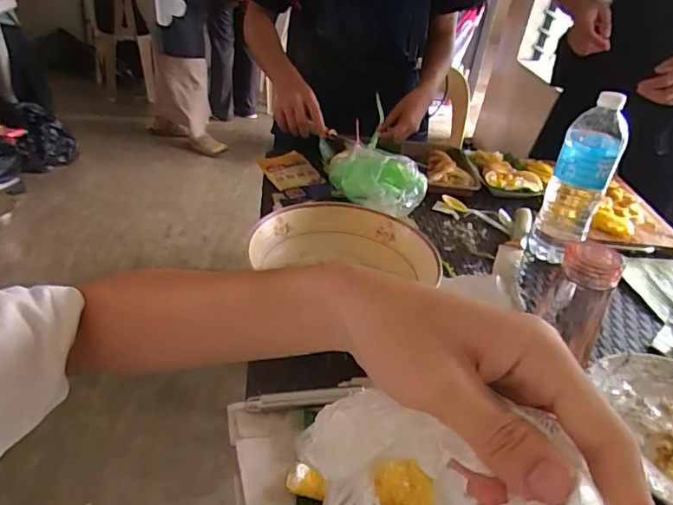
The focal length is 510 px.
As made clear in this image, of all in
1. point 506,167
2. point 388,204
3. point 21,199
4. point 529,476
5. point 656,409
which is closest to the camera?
point 529,476

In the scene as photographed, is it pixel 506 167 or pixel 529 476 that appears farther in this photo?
pixel 506 167

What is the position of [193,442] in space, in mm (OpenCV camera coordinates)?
(-343, 455, 1212)

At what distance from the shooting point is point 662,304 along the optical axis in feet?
2.503

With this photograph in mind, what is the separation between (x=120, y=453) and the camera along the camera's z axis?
1.228m

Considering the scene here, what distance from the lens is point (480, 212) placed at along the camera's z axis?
0.911m

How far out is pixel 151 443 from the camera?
4.047ft

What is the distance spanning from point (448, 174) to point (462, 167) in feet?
0.128

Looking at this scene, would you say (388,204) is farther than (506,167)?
No

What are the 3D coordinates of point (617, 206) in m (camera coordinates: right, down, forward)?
(0.520, -0.085, 0.966)

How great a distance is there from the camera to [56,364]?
1.114 feet

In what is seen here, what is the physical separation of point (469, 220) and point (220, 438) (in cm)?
77.9

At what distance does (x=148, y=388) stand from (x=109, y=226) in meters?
1.046

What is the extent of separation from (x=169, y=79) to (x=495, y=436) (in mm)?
2694

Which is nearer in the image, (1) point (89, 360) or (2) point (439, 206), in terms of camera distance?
(1) point (89, 360)

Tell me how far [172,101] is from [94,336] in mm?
2575

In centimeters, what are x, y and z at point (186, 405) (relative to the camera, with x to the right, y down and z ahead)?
(-38.7, 39.6, 130.4)

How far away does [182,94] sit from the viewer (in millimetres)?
2554

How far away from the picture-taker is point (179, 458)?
1187mm

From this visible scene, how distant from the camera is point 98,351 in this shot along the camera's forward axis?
369mm

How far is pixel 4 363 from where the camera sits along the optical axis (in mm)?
307

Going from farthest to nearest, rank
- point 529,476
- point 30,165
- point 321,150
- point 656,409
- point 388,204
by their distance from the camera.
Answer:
point 30,165, point 321,150, point 388,204, point 656,409, point 529,476

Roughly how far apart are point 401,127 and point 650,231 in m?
0.481
